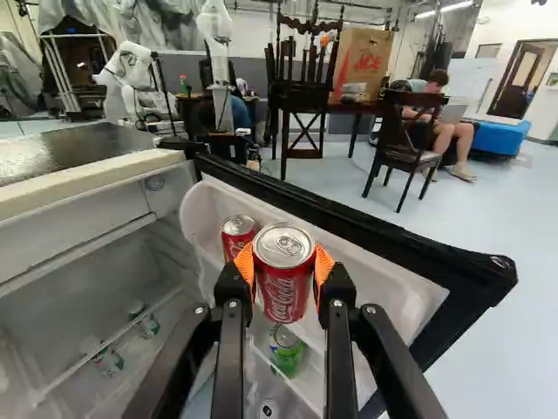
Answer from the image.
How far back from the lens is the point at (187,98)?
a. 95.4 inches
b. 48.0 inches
a
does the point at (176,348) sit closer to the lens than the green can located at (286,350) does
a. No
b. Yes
b
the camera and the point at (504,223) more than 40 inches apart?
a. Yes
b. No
a
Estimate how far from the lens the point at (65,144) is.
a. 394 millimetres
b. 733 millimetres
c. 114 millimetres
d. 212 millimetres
a
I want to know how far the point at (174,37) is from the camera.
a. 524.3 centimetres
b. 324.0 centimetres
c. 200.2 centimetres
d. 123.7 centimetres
b
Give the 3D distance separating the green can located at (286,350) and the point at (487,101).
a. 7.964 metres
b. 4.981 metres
a
